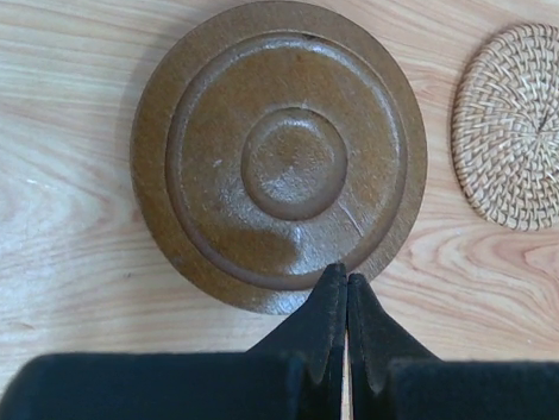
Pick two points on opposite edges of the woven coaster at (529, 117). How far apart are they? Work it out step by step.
Real size ≈ 9.5 cm
Edge pixels: (530, 25), (530, 230)
Size in pixels = 230 - 25 = 205 px
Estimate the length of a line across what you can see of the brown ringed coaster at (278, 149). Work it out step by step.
Real size ≈ 10.8 cm
Edge pixels: (141, 211), (413, 95)
Size in pixels = sqrt((413 - 141)^2 + (211 - 95)^2) = 296 px
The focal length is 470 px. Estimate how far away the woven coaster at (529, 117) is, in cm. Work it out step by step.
Depth = focal length * real size / size in pixels = 470 * 9.5 / 205 = 21.8 cm
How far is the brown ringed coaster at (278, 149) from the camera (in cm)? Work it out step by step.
Depth = focal length * real size / size in pixels = 470 * 10.8 / 296 = 17.1 cm
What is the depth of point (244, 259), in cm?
16.1
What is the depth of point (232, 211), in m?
0.159
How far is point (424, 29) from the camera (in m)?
0.192
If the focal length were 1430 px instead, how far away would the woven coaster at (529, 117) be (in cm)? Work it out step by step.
Depth = focal length * real size / size in pixels = 1430 * 9.5 / 205 = 66.3 cm
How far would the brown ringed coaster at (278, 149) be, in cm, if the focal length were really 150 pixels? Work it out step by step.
Depth = focal length * real size / size in pixels = 150 * 10.8 / 296 = 5.5 cm
